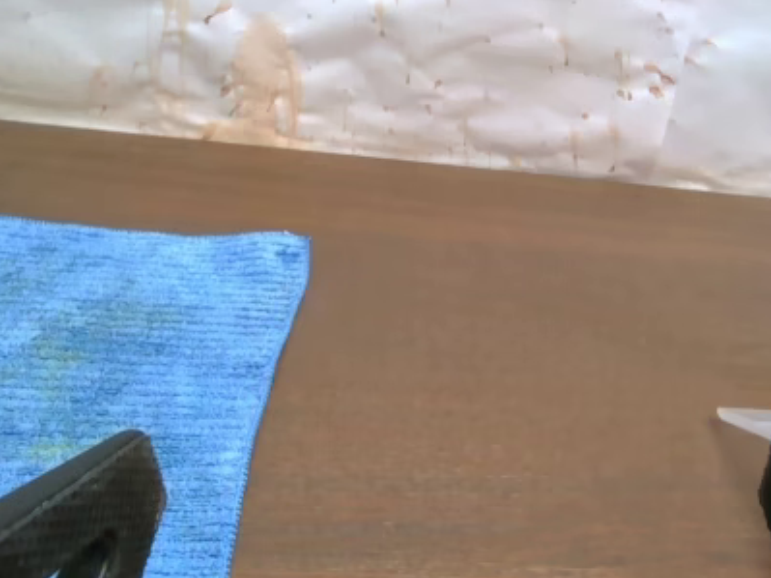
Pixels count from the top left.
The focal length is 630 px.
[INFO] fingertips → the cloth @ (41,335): 32.9 cm
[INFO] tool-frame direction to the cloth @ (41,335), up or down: down
